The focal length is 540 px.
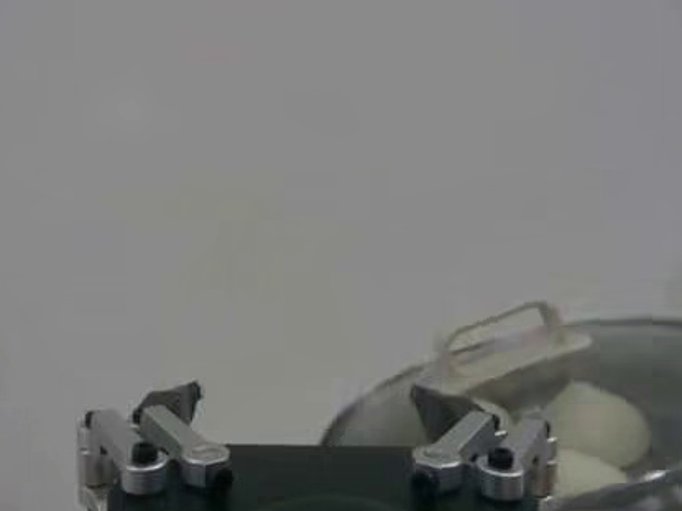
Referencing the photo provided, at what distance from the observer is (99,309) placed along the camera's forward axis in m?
0.646

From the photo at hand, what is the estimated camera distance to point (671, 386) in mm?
415

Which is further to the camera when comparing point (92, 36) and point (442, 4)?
point (442, 4)

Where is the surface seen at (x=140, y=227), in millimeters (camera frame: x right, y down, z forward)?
(-253, -35, 659)

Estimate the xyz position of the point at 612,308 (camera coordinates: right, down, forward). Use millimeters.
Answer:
(346, 68, 728)

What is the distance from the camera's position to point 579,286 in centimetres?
74.7

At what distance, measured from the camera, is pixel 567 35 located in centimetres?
75.6

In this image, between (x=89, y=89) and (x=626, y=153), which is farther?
(x=626, y=153)

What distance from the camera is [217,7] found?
68.5cm

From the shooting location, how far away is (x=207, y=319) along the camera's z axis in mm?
670

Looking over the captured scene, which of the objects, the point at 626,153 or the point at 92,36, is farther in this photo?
the point at 626,153

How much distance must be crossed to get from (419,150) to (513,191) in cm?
13.5

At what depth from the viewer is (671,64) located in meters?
0.773

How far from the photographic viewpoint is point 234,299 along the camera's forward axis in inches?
26.67

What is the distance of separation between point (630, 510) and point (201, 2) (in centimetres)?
68.7

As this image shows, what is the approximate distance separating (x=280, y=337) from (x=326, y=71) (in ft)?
1.148

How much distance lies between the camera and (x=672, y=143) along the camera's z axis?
2.516 ft

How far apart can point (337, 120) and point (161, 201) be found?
0.818 ft

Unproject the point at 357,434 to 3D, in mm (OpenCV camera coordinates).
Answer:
(12, 140, 424)

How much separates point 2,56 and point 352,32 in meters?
0.446

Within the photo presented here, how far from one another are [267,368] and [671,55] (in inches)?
26.91
